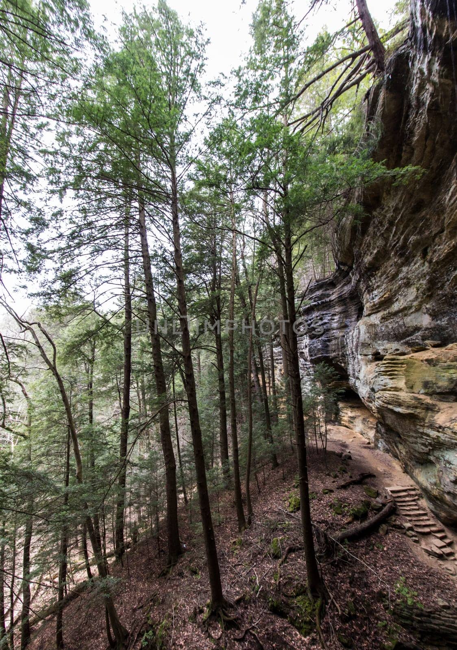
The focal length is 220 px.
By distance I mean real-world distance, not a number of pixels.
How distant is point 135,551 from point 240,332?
8.93m

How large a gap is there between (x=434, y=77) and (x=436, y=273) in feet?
12.6

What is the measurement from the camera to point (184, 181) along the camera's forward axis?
4.35m

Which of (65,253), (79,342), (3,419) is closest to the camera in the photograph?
(3,419)

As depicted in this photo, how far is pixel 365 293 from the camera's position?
8492mm

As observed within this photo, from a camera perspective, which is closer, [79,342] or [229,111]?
[229,111]

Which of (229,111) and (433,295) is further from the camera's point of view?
(433,295)

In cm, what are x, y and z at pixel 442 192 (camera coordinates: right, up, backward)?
(473, 292, -492)

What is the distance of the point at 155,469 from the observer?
7.93 meters

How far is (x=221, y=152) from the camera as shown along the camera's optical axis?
3.86 meters

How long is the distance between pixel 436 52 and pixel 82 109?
637 centimetres

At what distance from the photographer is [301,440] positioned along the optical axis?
3816 millimetres

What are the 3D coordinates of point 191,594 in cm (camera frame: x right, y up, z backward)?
(-79, -579, -479)

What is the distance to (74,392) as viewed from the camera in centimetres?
859

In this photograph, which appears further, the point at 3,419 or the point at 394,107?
the point at 394,107

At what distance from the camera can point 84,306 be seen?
19.2 feet

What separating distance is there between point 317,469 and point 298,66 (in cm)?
1171

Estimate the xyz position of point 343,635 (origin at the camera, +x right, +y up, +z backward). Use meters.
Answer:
(1.83, -4.93, -3.54)

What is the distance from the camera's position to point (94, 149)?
370 cm

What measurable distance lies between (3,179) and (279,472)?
1183 cm

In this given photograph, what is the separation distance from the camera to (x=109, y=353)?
347 inches

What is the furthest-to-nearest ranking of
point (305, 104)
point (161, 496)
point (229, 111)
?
1. point (305, 104)
2. point (161, 496)
3. point (229, 111)

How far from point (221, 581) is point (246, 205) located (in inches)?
328
